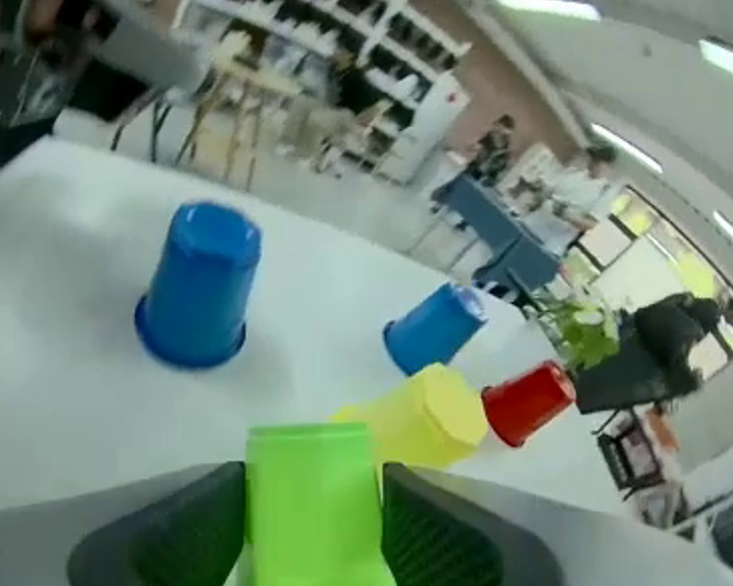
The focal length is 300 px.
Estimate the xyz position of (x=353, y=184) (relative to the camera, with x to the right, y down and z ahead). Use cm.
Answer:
(-12.2, -119.1, 326.7)

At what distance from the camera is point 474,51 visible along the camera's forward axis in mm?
3502

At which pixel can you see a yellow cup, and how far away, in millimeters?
(435, 415), 137 millimeters

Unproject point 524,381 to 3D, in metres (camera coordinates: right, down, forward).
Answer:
(0.159, 0.085, 0.286)

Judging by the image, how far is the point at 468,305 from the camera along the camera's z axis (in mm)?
249

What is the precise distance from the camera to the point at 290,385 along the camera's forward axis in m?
0.19

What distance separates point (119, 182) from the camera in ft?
0.74

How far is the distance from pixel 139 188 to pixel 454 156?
4.91 m

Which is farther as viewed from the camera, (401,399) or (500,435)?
(500,435)

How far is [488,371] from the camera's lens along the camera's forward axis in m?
0.37

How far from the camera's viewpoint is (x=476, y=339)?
1.343 ft

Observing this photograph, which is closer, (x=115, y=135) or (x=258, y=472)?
(x=258, y=472)

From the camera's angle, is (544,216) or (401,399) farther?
(544,216)

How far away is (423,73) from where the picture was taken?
3.36 metres

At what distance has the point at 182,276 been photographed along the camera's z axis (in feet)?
0.42

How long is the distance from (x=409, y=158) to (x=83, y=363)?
444.5 cm

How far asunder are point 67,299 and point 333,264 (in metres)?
0.25

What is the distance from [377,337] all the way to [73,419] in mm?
241
